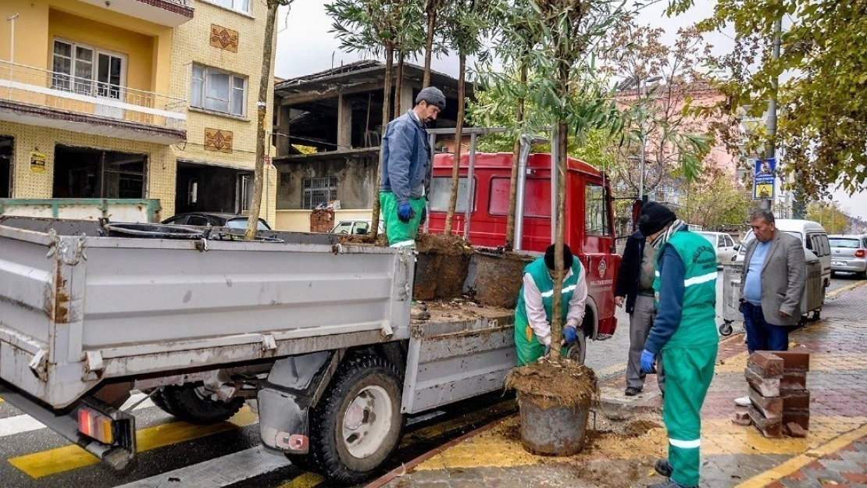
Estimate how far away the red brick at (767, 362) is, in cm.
492.8
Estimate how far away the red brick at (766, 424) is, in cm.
491.4
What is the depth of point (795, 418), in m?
5.023
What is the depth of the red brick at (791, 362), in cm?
505.9
